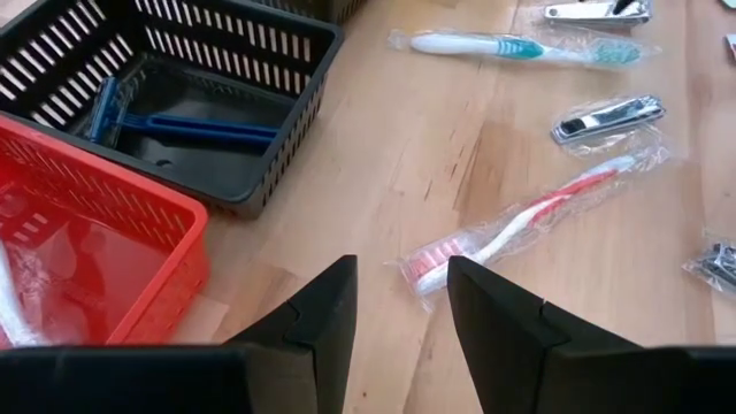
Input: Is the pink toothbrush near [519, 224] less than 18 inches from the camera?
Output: Yes.
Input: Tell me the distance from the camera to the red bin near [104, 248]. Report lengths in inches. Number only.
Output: 7
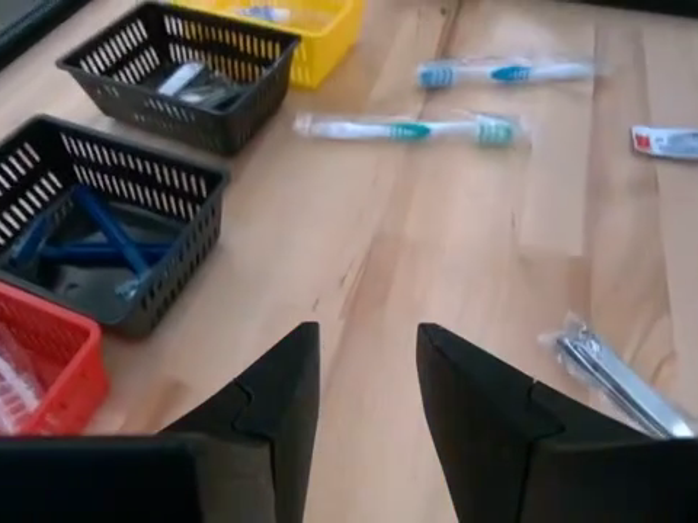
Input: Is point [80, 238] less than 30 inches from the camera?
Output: Yes.
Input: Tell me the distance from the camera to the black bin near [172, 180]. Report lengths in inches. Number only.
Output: 12
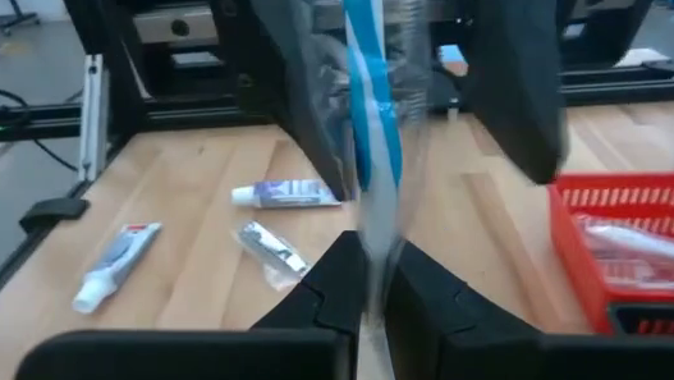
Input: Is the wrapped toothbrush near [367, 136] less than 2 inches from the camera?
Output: No.
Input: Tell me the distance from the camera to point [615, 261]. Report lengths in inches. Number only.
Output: 10
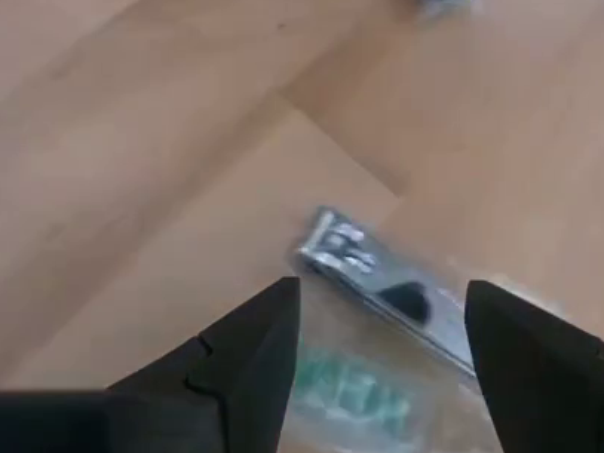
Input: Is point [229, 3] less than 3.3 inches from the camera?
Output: No.
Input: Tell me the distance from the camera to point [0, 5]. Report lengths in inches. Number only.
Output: 5
